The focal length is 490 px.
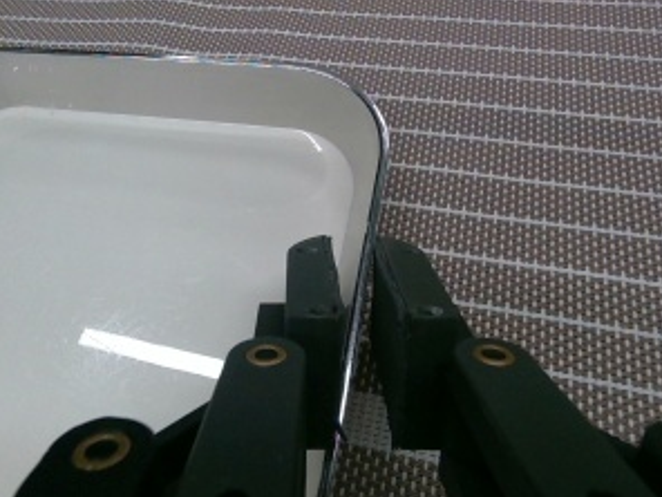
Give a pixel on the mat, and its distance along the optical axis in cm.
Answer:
[600,151], 12.9 cm

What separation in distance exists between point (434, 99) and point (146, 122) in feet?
0.287

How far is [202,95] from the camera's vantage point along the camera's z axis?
138 mm

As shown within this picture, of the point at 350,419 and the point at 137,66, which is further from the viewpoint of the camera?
the point at 137,66

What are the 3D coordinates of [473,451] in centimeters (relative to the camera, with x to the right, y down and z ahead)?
(1.9, 2.8, 6.6)

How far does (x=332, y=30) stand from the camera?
0.160 metres

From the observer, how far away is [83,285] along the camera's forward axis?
4.30 inches

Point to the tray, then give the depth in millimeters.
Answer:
(97, 307), 105 millimeters

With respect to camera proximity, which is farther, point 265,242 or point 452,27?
point 452,27

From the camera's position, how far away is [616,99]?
0.136m

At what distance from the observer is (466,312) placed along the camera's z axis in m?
0.111

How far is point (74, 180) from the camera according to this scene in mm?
133

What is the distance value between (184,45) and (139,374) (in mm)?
117

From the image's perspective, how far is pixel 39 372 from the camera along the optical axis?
97 millimetres

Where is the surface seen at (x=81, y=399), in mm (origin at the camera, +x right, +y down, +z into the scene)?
(-50, 30, 94)

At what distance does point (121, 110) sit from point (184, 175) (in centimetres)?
4.1

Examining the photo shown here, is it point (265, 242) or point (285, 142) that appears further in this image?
point (285, 142)

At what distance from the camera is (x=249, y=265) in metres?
0.107

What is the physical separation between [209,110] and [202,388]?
0.274 ft
